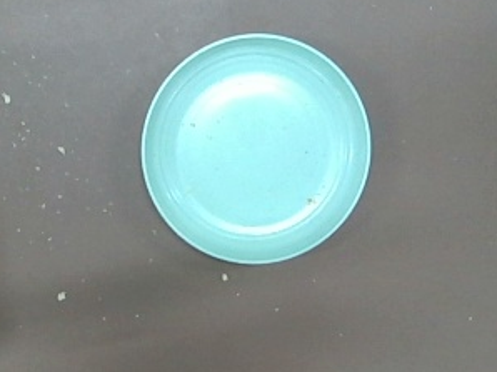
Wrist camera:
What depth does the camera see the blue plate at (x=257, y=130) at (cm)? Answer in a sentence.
In camera coordinates, the blue plate at (x=257, y=130) has a depth of 57.2 cm.
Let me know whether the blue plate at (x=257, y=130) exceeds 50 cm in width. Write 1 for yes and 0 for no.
0
